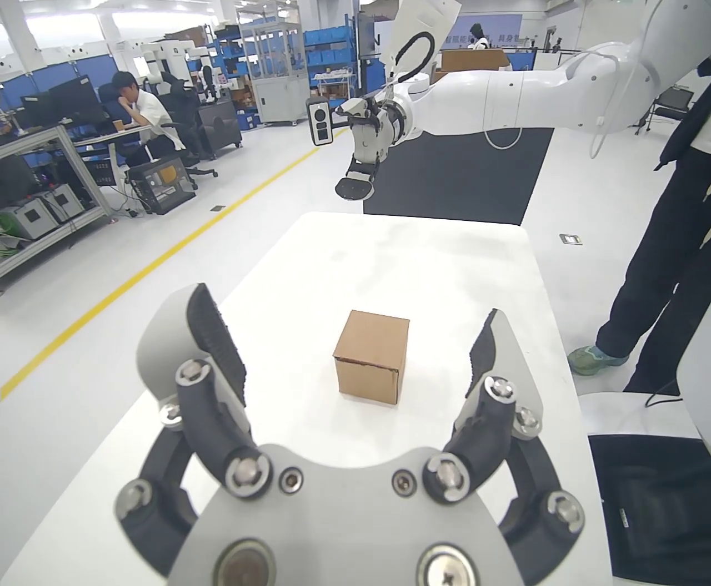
The carton at pixel x=371, y=354 lies at roughly 1.0 feet from the camera.
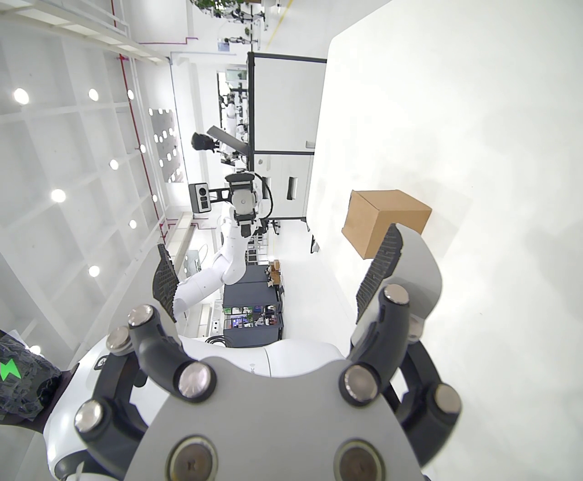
The surface at x=298, y=274 lies at roughly 12.7 feet from the camera.
